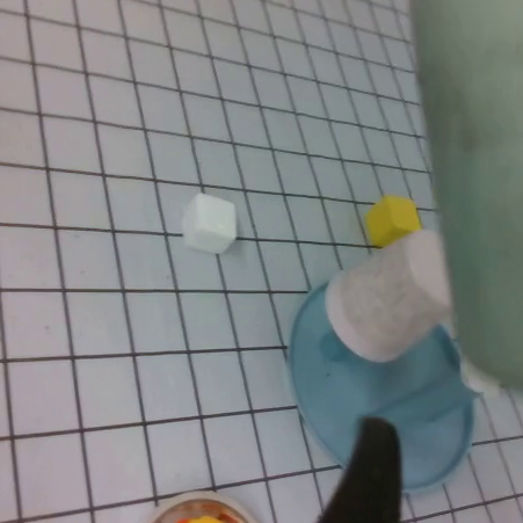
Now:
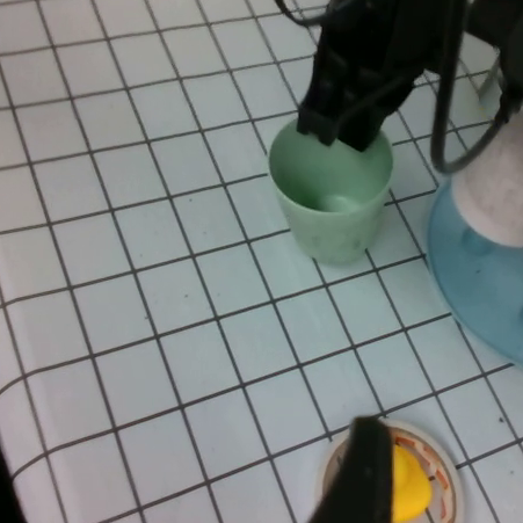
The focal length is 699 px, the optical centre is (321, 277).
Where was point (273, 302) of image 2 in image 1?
[133, 355]
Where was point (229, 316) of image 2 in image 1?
[85, 358]
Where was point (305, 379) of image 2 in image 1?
[146, 438]
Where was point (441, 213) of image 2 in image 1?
[308, 314]
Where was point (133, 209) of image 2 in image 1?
[15, 229]
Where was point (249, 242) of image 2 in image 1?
[125, 293]
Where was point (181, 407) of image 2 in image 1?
[12, 438]
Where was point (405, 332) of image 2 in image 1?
[252, 414]
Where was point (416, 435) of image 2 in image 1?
[241, 515]
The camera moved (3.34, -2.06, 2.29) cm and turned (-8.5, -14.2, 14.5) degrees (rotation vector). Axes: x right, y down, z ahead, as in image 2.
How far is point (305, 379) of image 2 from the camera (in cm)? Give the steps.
In image 1: (146, 438)
Lens distortion: small
Corrected for the turn = (146, 438) rotated by (8.5, 14.2, -14.5) degrees = (354, 345)
Parallax in x = 354 − 305 = 49 px
Pixels from centre = 354 − 321 = 33 px
Depth = (focal length × move right − pixels from centre × move ahead) ÷ parallax = (699 × 3.34 − 33 × 2.29) ÷ 49 = (2334.66 − 75.57) ÷ 49 = 2259.09 ÷ 49 = 46.1 cm
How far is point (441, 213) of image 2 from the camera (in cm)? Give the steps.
In image 1: (308, 314)
Lens distortion: small
Corrected for the turn = (308, 314) rotated by (8.5, 14.2, -14.5) degrees = (479, 190)
Parallax in x = 479 − 441 = 38 px
Pixels from centre = 479 − 321 = 158 px
Depth = (focal length × move right − pixels from centre × move ahead) ÷ parallax = (699 × 3.34 − 158 × 2.29) ÷ 38 = (2334.66 − 361.82) ÷ 38 = 1972.84 ÷ 38 = 51.9 cm
